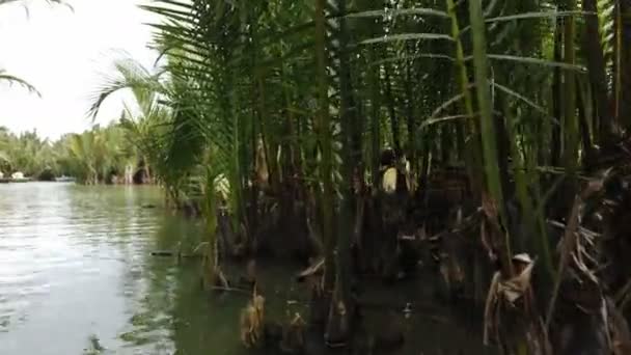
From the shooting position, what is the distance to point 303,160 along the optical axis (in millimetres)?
5035

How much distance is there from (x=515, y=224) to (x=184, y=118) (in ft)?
13.6

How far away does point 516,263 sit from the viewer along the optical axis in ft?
5.29

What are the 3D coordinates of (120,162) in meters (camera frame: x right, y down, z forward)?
(-11.23, -0.87, 32.09)

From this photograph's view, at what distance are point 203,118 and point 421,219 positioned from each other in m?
1.89

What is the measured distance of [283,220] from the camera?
500 cm

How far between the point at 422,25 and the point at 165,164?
5280mm

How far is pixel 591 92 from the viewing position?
2.47 metres

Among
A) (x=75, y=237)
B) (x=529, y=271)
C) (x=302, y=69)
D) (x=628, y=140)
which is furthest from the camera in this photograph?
(x=75, y=237)

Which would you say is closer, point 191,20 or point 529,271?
point 529,271

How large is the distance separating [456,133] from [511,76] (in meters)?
1.43

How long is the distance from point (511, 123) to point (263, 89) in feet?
8.16

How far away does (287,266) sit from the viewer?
4.90 metres

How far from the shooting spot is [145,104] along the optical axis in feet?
31.0

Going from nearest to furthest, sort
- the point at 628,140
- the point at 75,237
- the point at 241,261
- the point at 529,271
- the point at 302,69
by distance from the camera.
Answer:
1. the point at 529,271
2. the point at 628,140
3. the point at 302,69
4. the point at 241,261
5. the point at 75,237

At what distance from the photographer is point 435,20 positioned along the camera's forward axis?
10.2 feet

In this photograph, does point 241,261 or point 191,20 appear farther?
point 241,261

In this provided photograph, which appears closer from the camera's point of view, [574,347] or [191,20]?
[574,347]

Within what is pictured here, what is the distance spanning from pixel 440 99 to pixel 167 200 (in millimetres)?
8641

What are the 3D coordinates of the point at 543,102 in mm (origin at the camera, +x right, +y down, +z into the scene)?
(1352, -447, 3301)

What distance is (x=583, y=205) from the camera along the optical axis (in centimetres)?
183

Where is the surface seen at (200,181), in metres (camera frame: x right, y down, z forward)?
(-1.48, 0.05, 7.19)

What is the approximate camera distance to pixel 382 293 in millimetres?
3797
